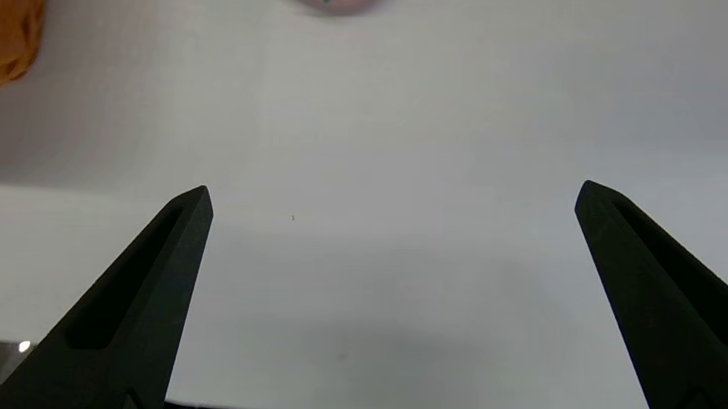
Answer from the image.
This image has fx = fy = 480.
What's the range from the camera to the spot at (530, 381)?
A) 14.0 centimetres
B) 24.4 centimetres
-> B
What's the range from the camera to the spot at (617, 10)?
A) 42.8 centimetres
B) 24.5 centimetres
C) 8.0 centimetres
D) 14.0 centimetres
-> B
What's the range from the camera to the spot at (409, 173)?
A) 8.1 centimetres
B) 4.7 centimetres
C) 24.0 centimetres
D) 14.0 centimetres
-> C
What's the range from the camera to the spot at (418, 68)?
A) 24.0 centimetres
B) 110.3 centimetres
C) 51.4 centimetres
-> A
What's the range from the camera to the spot at (403, 104)?
A) 23.9 centimetres
B) 14.1 centimetres
-> A
What's the range from the camera to the spot at (709, 10)?
A) 24.7 centimetres
B) 35.0 centimetres
C) 17.5 centimetres
D) 49.6 centimetres
-> A
Give me the range from the camera to the spot at (483, 270).
A) 46.4 centimetres
B) 12.6 centimetres
C) 24.2 centimetres
-> C
How far is the spot at (530, 381) located from the spot at (403, 104)?
A) 15.5 centimetres
B) 26.9 centimetres
-> A
